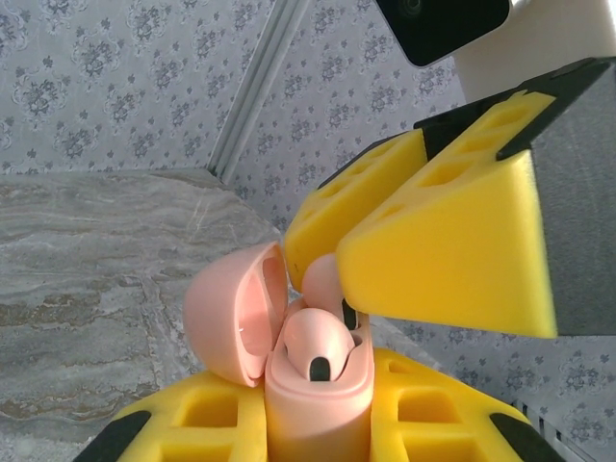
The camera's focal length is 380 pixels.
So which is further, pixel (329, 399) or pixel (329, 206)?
Farther: pixel (329, 206)
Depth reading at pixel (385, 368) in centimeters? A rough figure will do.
That's 8 centimetres.
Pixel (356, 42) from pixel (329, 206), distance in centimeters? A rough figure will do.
Estimated: 66 centimetres.
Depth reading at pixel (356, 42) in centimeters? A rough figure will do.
Maybe 67 centimetres.
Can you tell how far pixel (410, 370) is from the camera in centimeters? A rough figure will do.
Estimated at 8 centimetres.
